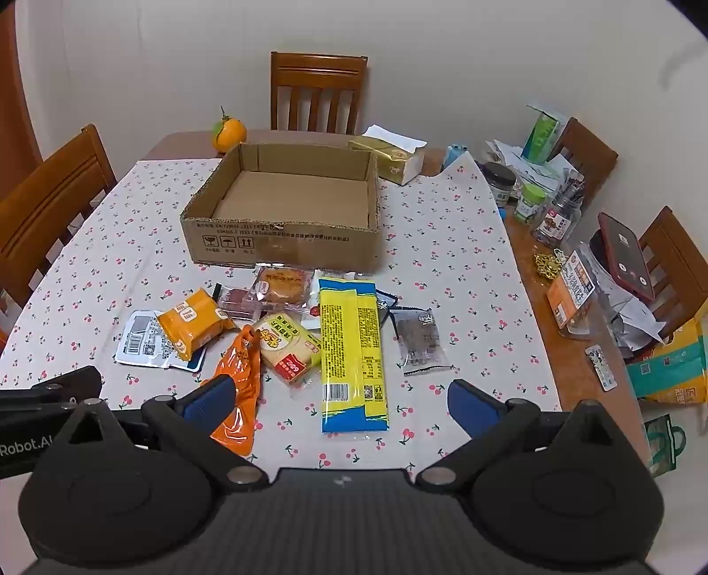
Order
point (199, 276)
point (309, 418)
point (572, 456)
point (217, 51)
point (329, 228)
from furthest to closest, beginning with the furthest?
point (217, 51) > point (199, 276) > point (329, 228) > point (309, 418) > point (572, 456)

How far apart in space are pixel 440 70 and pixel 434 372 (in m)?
1.336

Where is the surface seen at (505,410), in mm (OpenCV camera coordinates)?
(50, 33, 89)

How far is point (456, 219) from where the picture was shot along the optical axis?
1.864 feet

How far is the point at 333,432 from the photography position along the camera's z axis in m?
0.311

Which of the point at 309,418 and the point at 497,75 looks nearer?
the point at 309,418

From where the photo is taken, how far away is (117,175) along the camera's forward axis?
1.483 meters

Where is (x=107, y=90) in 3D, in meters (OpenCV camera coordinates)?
(-1.191, -1.083, 1.079)

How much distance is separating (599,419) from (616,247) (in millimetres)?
392

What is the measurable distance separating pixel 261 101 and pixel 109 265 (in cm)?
118.3

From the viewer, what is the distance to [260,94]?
3.995 feet

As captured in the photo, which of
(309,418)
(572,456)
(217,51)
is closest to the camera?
(572,456)

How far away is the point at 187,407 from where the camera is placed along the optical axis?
0.310 feet

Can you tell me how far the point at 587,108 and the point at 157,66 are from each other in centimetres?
202.3

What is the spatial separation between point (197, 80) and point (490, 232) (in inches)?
55.32

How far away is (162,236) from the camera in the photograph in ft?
1.531

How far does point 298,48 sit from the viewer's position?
105.6 centimetres

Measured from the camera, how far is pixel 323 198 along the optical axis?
543 millimetres

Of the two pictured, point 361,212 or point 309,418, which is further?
point 361,212

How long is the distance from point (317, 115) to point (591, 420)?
1455 millimetres

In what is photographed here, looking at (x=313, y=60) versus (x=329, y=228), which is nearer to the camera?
(x=329, y=228)

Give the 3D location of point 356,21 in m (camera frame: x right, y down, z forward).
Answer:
(0.057, -1.129, 0.956)

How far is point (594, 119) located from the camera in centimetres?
98.8
